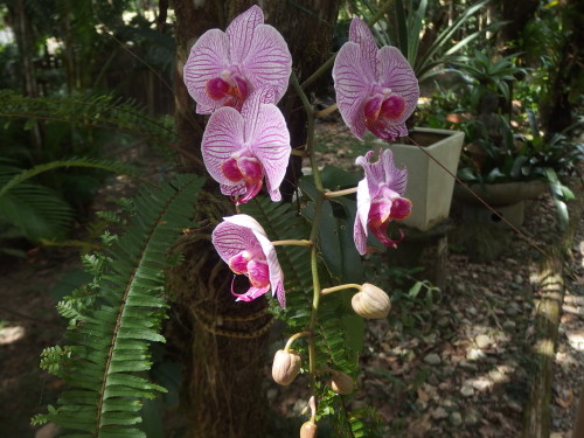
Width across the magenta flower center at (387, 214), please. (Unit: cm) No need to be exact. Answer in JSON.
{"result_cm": 3}
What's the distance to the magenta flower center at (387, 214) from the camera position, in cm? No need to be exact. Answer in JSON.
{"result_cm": 65}
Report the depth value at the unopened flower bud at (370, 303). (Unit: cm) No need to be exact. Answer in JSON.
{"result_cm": 64}
